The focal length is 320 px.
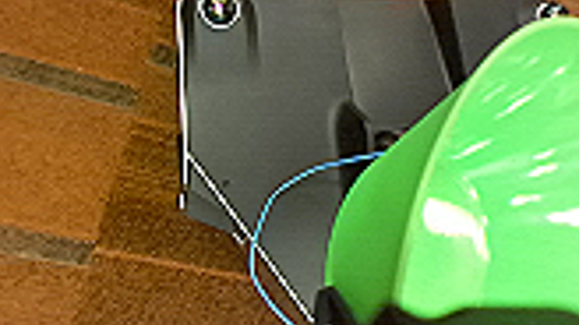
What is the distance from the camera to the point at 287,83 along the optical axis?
0.448 m

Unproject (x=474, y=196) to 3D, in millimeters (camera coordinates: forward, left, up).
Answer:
(179, -103, -19)

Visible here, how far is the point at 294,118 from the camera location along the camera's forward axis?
0.441 meters

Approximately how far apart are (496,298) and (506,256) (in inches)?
0.91

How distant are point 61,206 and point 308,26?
593 mm

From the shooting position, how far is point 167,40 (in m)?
0.700

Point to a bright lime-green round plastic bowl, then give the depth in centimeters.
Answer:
(467, 192), 17.9 centimeters

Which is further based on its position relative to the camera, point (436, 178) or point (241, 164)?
point (241, 164)

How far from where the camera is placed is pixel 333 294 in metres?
0.123

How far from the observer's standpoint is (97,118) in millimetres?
666

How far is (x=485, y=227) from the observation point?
17.9 cm

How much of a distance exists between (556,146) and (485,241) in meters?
0.060

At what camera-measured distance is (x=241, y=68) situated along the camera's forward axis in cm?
44.1

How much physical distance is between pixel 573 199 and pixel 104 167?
727mm

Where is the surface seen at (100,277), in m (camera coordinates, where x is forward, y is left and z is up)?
(0.643, 0.382, -0.233)

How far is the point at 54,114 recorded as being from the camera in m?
0.652

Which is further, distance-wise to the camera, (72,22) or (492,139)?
(72,22)

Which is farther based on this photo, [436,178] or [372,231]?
[436,178]
